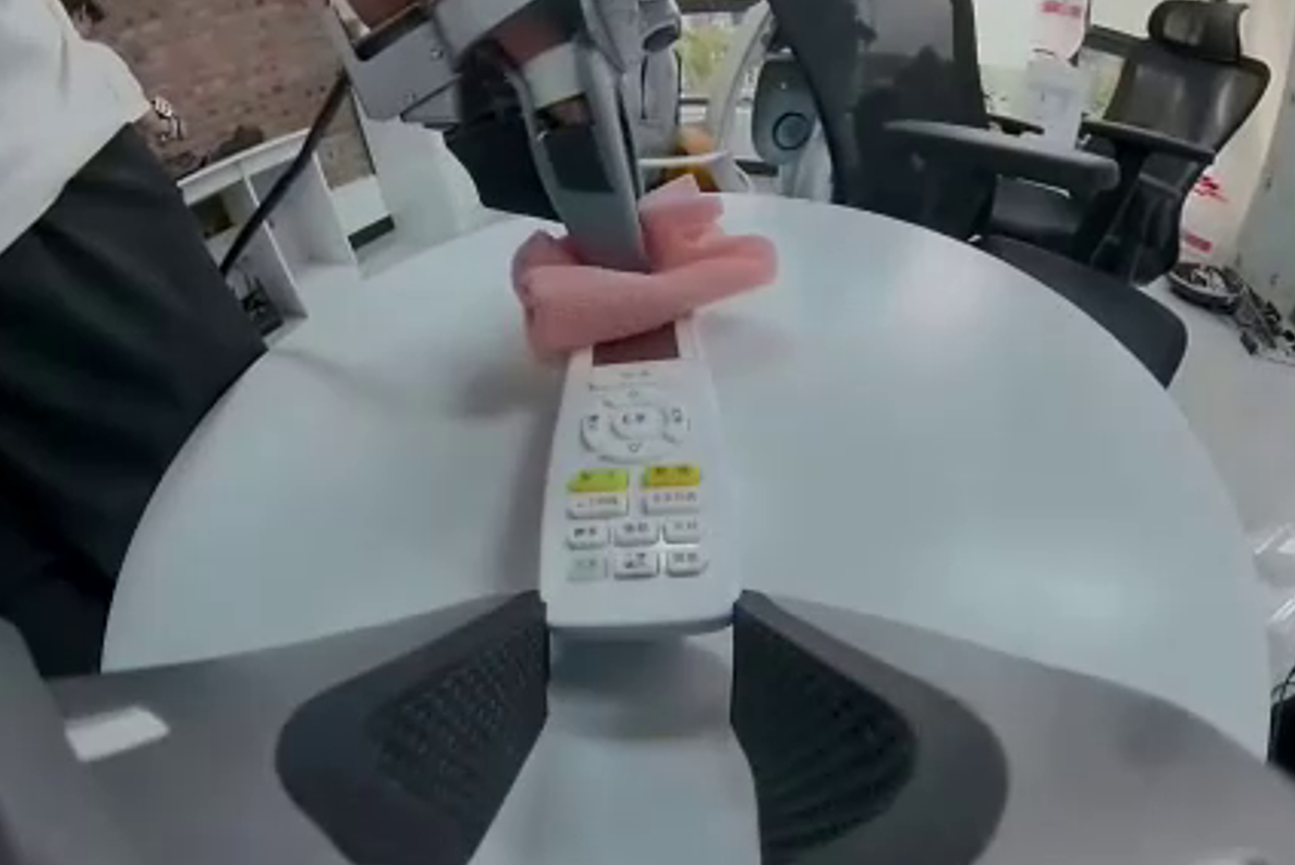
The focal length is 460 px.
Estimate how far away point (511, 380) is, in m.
0.203
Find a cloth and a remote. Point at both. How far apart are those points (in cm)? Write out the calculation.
Cloth: at (609, 288), depth ~ 17.6 cm
Remote: at (633, 484), depth ~ 12.3 cm
Difference across the image ~ 6.3 cm
Depth difference = 17.6 - 12.3 = 5.3 cm
Total distance = sqrt(difference across the image**2 + depth difference**2) = sqrt(6.3**2 + 5.3**2) = 8.2 cm
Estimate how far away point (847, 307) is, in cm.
22.7
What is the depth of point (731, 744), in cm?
8.9
